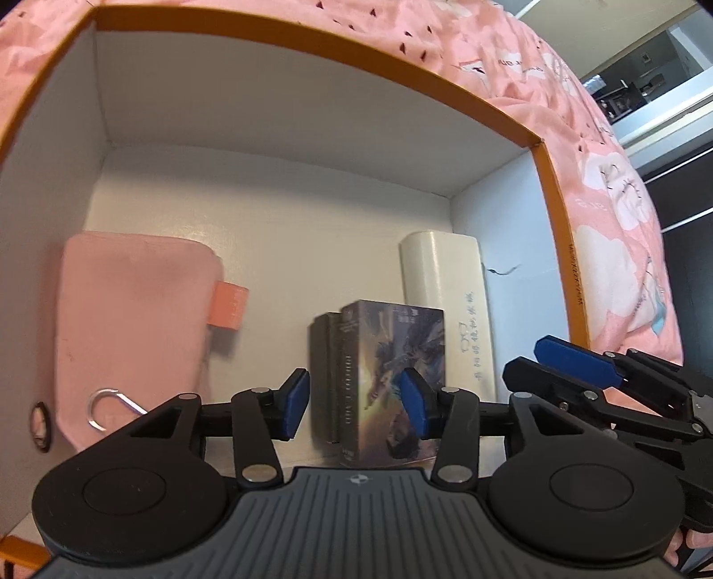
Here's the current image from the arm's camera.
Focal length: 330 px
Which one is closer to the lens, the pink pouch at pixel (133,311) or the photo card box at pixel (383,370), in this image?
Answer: pink pouch
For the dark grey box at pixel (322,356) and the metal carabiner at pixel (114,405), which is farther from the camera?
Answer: dark grey box
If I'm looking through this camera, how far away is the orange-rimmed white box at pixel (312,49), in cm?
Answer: 13.0
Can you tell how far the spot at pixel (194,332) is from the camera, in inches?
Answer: 5.5
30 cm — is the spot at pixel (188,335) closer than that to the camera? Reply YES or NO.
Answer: YES
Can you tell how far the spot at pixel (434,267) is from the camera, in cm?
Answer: 23.4
